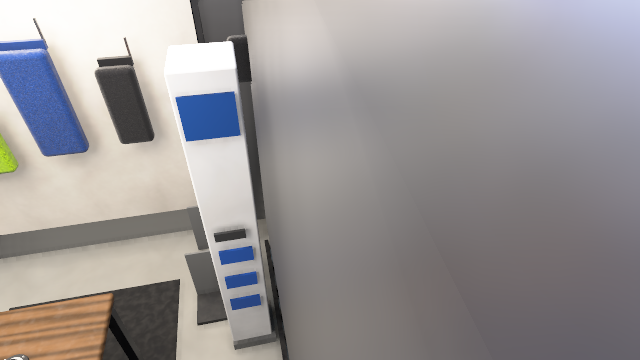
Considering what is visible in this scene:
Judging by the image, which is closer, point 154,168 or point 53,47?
point 53,47

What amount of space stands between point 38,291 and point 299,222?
281.2cm

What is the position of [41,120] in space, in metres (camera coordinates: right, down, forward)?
(-1.521, -0.325, 2.177)

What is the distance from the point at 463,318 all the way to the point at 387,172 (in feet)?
0.350

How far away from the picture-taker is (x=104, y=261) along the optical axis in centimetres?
297.8

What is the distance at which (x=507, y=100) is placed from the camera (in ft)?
0.451

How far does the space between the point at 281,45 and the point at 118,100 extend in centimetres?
182.5

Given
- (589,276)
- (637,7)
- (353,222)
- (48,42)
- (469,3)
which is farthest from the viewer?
(48,42)

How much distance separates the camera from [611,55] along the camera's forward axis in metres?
0.097

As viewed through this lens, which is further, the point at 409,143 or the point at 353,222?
the point at 353,222

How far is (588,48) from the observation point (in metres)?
0.103

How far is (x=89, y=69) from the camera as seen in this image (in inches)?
86.91

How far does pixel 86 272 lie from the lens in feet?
9.517

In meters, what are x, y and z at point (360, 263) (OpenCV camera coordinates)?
(0.038, 0.078, 0.371)

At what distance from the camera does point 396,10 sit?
0.711 ft

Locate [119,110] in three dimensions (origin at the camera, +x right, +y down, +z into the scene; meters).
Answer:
(-1.131, -0.392, 2.248)

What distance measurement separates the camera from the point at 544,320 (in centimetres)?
13.4

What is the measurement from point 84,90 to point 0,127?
54.4cm

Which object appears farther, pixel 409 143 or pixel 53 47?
pixel 53 47

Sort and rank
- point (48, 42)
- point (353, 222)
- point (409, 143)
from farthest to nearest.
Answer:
point (48, 42) > point (353, 222) > point (409, 143)

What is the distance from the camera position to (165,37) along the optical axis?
86.19 inches

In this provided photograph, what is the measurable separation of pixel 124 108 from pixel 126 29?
0.424 metres

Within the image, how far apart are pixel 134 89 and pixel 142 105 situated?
0.351ft
